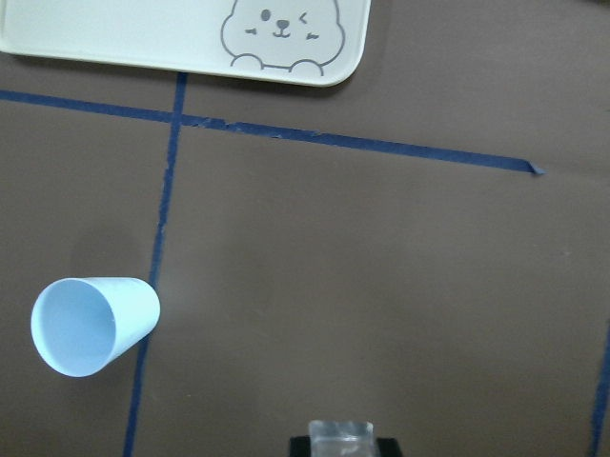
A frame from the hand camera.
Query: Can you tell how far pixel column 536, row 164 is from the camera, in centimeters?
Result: 35.4
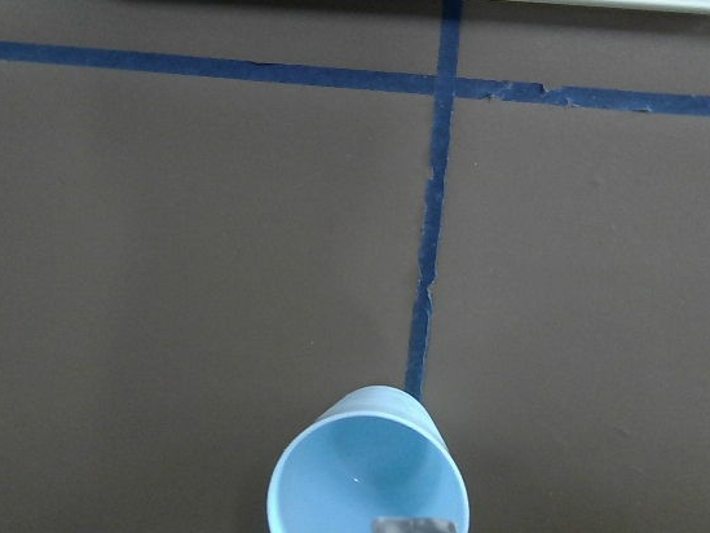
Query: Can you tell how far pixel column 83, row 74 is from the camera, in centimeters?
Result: 31.6
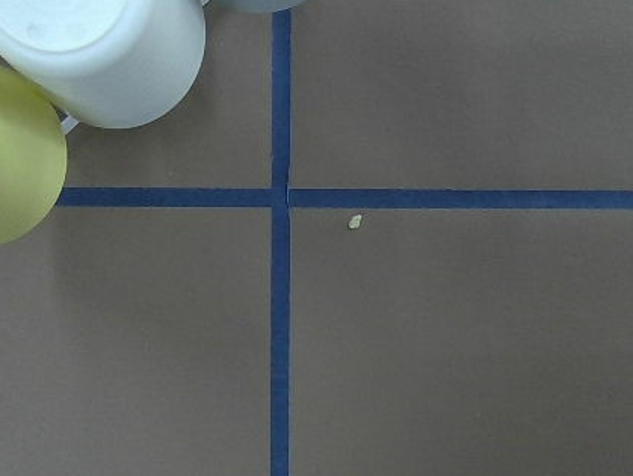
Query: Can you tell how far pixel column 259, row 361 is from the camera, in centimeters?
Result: 36.3
